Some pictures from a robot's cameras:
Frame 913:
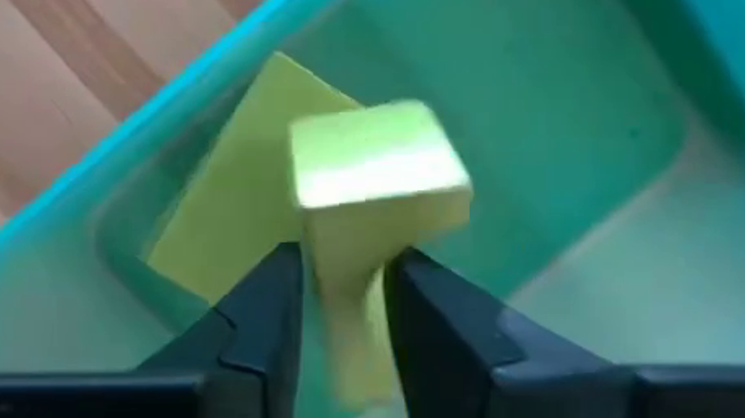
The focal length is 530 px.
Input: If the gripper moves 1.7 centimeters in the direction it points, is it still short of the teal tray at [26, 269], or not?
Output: yes
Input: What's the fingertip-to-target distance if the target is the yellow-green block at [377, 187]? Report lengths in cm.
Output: 2.4
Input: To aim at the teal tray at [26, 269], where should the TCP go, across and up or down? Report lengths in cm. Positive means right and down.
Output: (-9.1, +2.6)
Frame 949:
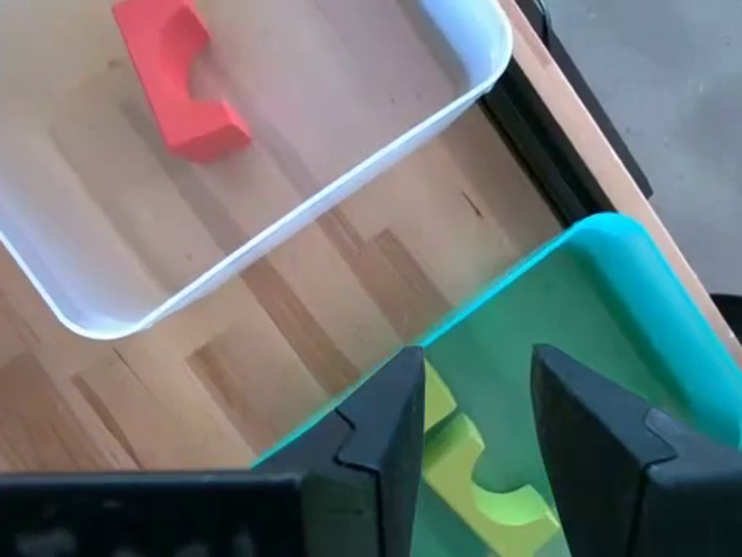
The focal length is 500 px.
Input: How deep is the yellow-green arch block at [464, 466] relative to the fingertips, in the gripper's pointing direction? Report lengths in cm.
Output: 8.0
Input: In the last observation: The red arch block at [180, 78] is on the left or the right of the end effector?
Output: left
